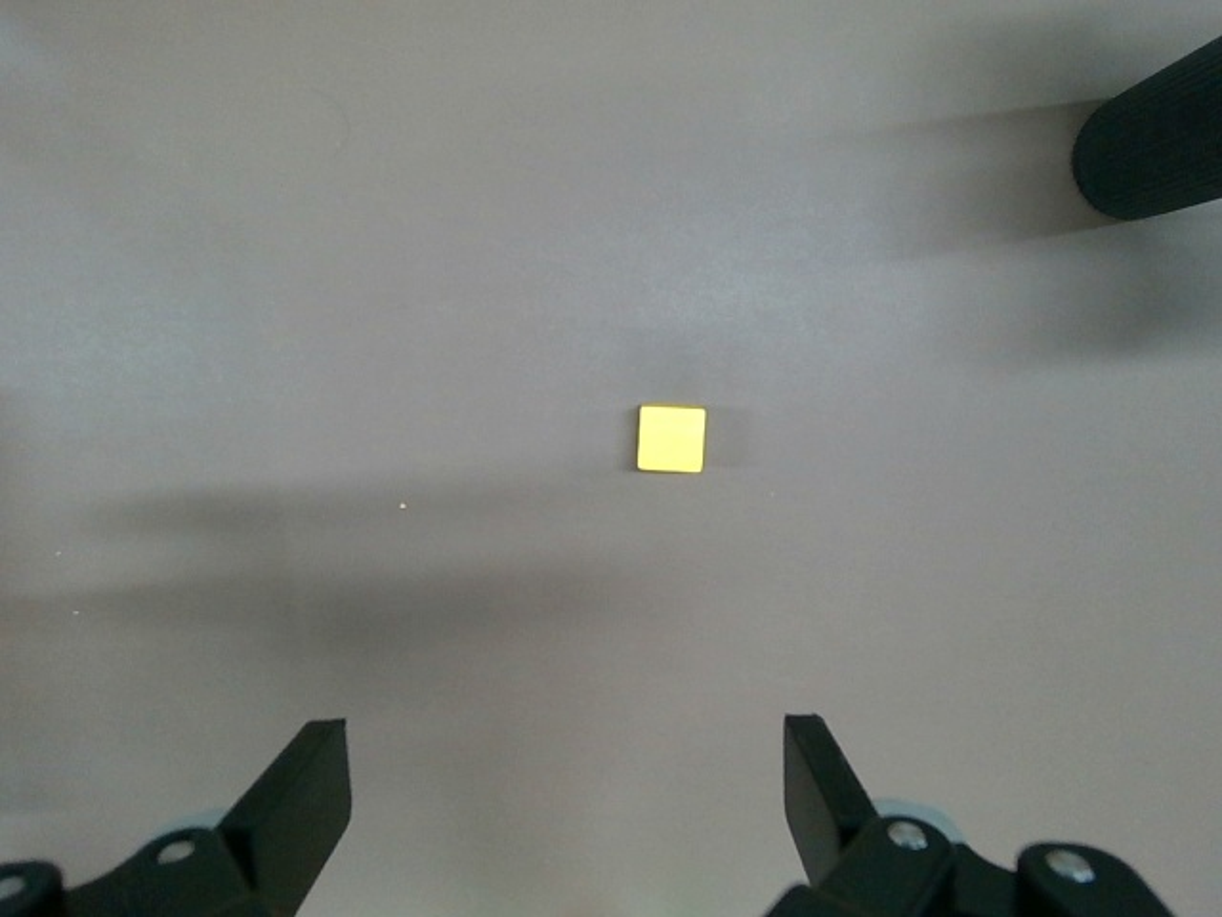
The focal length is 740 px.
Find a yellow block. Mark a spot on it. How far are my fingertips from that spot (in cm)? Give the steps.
Where the fingertips would meet: pixel (566, 730), depth ~ 16.4 cm
Yellow block: pixel (673, 428), depth ~ 56.6 cm
Ahead = object depth - fingertip depth = 56.6 - 16.4 = 40.2 cm
Right of the fingertips ~ 5.5 cm
Down from the fingertips ~ -8.5 cm
Total distance = sqrt(ahead**2 + right**2 + down**2) = sqrt(40.2**2 + 5.5**2 + (-8.5)**2) = 41.5 cm
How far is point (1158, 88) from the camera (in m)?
0.489
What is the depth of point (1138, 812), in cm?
64.2
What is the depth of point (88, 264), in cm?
61.6
